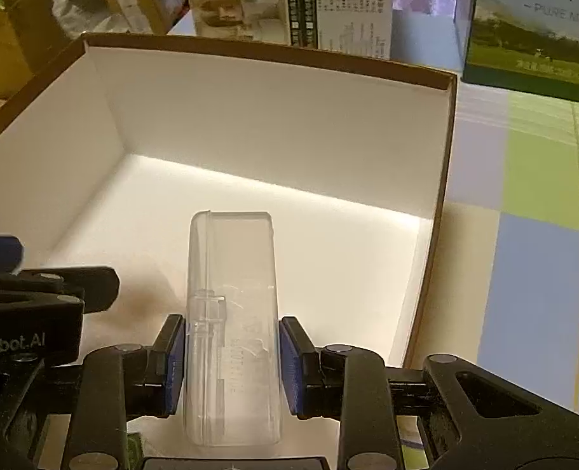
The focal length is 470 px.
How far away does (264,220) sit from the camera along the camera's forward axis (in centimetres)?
15.0

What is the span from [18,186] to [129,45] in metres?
0.117

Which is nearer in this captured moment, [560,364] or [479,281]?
[560,364]

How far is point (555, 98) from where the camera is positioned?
1.296 feet

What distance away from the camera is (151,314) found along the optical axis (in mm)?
285

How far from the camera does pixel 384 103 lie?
25.5 centimetres

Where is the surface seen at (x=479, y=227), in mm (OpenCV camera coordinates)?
(133, -4, 314)

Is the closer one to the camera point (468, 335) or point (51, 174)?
point (468, 335)

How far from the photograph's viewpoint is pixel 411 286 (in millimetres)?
284

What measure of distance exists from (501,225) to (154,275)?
0.792 feet

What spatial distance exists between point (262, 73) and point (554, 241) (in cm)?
23.1

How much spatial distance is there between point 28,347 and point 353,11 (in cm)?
36.5

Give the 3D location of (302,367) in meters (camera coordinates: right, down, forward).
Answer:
(0.003, 0.029, 0.102)

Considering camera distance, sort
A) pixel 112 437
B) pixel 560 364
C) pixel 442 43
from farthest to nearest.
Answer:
pixel 442 43, pixel 560 364, pixel 112 437

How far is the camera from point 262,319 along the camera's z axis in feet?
0.432

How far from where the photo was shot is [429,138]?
263 millimetres

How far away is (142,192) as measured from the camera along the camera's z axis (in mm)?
345

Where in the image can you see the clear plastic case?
(232, 333)
